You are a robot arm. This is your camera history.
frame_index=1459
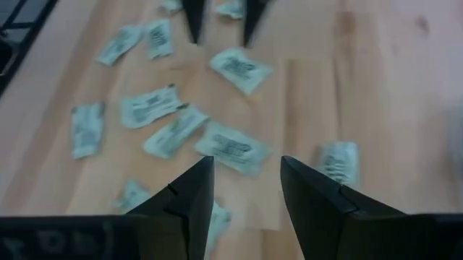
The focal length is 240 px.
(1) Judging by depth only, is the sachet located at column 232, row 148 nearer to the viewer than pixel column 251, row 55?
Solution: yes
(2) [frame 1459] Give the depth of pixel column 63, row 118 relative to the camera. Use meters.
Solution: 0.240
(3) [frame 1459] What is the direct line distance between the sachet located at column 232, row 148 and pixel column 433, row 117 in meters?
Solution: 0.162
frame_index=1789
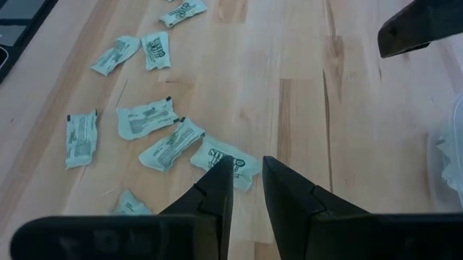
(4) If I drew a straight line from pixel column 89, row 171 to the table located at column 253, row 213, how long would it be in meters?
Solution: 0.151
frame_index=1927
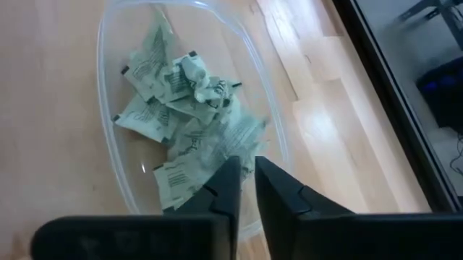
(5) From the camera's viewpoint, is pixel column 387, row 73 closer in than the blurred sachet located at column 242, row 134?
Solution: no
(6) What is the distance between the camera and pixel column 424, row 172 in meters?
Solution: 0.267
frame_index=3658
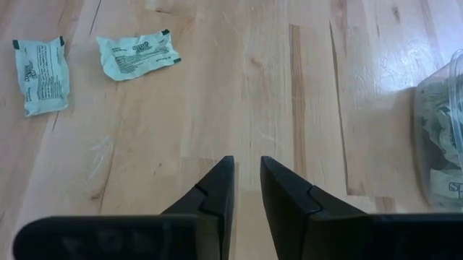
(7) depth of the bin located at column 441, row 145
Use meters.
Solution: 0.186
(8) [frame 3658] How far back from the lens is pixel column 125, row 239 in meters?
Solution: 0.035
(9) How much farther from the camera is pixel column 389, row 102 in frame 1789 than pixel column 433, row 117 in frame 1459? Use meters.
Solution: 0.036
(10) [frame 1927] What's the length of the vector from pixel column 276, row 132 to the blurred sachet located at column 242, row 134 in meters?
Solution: 0.071
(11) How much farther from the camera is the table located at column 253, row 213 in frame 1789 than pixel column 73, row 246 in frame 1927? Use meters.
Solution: 0.150
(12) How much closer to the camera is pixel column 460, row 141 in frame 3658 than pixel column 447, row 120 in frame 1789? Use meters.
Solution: 0.035
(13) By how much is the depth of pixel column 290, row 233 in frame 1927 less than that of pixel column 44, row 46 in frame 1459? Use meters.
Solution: 0.224
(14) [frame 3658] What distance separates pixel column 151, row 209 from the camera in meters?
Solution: 0.153
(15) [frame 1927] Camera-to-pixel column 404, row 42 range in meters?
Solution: 2.204
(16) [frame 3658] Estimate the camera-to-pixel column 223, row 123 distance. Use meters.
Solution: 0.180
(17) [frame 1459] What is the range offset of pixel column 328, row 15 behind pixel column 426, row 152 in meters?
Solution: 0.072
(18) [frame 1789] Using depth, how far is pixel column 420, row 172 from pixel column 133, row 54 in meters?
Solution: 0.306
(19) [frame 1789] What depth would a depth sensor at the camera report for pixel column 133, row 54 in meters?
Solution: 0.274
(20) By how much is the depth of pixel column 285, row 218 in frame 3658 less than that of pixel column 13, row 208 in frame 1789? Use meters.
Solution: 0.124
